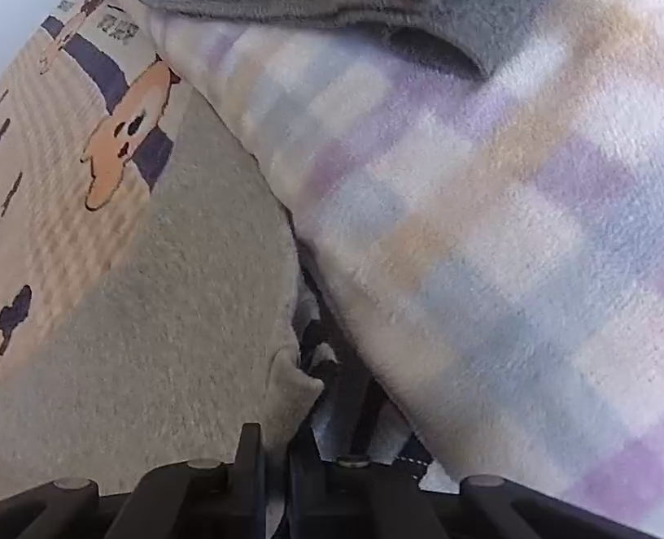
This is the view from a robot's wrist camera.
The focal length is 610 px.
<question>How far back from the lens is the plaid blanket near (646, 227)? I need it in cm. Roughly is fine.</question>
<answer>Roughly 11 cm.</answer>
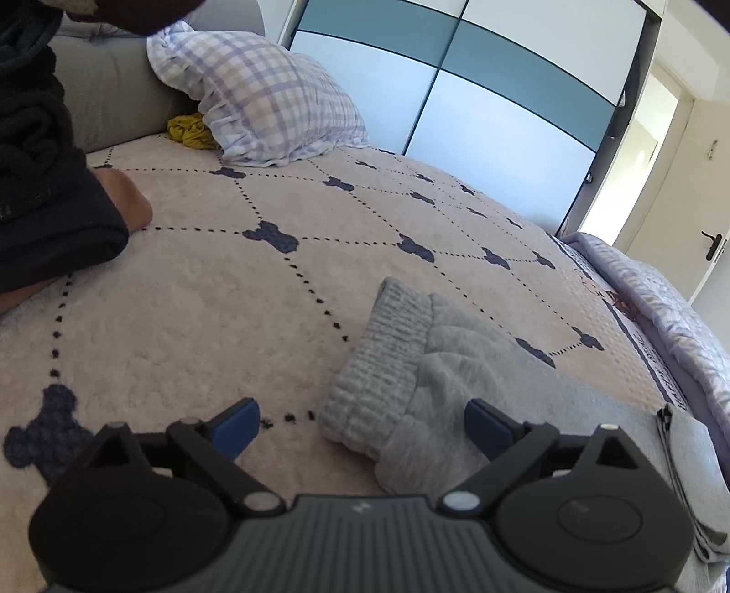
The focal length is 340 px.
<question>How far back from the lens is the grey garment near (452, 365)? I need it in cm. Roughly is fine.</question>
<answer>Roughly 18 cm.</answer>
